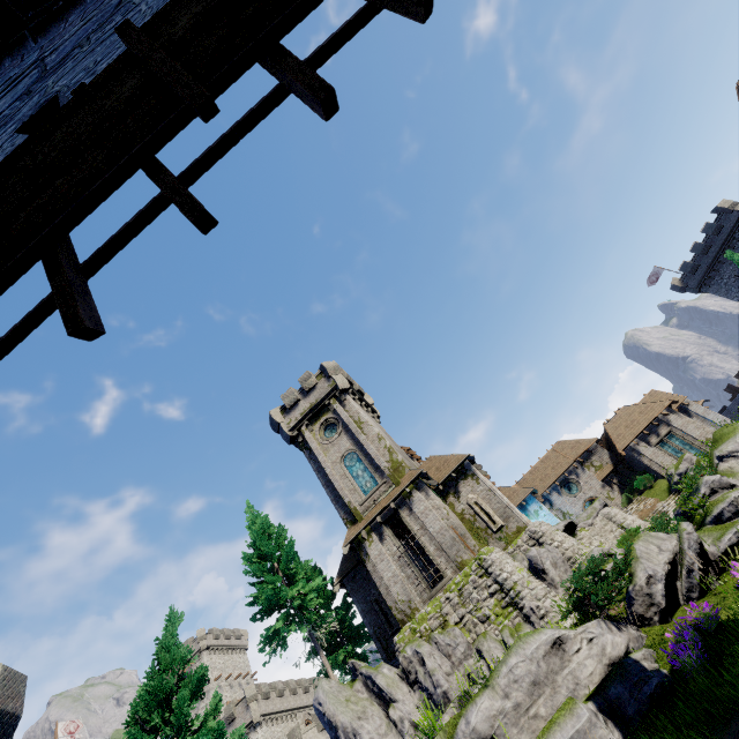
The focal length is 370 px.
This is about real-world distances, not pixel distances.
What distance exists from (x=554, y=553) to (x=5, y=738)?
21.6 m

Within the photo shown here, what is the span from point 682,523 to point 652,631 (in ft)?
10.6

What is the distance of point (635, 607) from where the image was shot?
10320 millimetres

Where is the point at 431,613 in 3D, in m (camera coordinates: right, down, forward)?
(3.20, 12.66, 19.16)

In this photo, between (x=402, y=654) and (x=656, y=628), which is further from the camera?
(x=402, y=654)

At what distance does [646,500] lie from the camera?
1231 inches

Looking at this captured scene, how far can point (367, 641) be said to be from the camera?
25.6 metres

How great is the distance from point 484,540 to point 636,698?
1565 centimetres

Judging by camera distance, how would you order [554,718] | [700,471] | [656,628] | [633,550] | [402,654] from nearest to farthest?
[554,718] < [656,628] < [633,550] < [700,471] < [402,654]

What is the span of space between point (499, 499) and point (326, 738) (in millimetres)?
47440

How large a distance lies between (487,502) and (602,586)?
14.5 metres

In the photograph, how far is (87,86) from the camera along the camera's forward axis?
3.04 metres

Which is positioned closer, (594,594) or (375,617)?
(594,594)

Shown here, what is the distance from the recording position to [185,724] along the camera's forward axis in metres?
11.8

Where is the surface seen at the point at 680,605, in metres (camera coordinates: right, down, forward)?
(8.61, 6.54, 10.23)

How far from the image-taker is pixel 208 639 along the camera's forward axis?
62.6 meters

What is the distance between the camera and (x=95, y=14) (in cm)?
250

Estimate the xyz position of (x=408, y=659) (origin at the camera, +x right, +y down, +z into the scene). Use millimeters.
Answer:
(1806, 13557, 17250)

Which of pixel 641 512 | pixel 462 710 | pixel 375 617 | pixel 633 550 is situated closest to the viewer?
pixel 462 710

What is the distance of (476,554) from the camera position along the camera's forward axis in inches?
790

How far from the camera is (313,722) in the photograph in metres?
48.3

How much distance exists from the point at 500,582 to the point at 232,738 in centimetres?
1248
